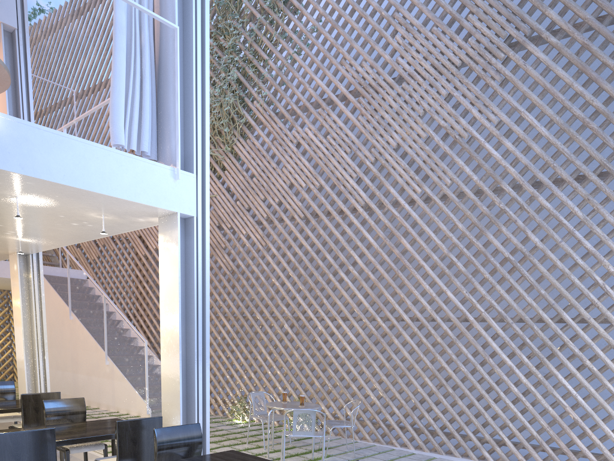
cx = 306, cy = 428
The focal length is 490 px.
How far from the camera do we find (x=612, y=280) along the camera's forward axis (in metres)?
3.57

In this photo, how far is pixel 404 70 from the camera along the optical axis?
10.6 ft

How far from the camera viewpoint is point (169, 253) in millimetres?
2080

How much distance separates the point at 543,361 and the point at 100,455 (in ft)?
8.88

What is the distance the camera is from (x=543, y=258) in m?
2.90

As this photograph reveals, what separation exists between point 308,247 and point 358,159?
1.76 metres

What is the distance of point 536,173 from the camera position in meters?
2.81

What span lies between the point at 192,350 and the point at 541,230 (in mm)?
3104

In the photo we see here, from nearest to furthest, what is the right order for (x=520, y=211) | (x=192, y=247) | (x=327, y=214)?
1. (x=192, y=247)
2. (x=520, y=211)
3. (x=327, y=214)

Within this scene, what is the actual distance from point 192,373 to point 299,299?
74.9 inches

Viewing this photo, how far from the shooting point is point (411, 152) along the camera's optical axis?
322 cm

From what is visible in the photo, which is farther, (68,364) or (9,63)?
(68,364)

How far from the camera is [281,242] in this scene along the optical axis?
392 centimetres

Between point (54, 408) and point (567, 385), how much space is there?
2756 mm

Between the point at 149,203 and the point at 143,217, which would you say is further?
the point at 143,217

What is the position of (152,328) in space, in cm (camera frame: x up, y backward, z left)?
(102, -499, 156)

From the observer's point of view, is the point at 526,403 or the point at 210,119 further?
the point at 210,119

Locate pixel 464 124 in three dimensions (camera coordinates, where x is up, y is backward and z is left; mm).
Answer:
(1853, -3005, -959)

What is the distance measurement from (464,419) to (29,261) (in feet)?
11.9

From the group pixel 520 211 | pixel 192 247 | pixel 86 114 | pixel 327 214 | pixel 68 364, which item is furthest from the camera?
pixel 68 364

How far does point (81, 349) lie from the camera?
4796mm

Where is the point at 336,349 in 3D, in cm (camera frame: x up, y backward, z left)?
(60, -375, -22)

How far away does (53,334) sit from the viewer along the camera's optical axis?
5.07 metres
